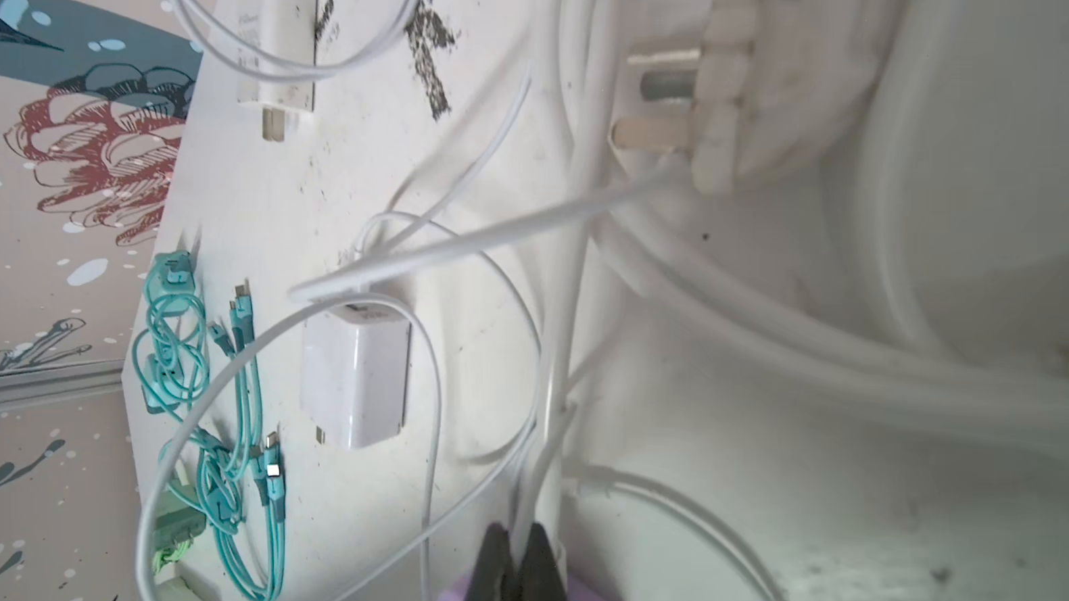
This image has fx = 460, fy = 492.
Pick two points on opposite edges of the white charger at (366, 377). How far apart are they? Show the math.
Real span: about 4.7 cm
Opposite edges: (302, 374), (406, 379)
Apparent span = sqrt((406 - 302)^2 + (379 - 374)^2) = 104 px
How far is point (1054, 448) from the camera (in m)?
0.075
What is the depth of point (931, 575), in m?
0.087
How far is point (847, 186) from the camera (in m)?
0.092
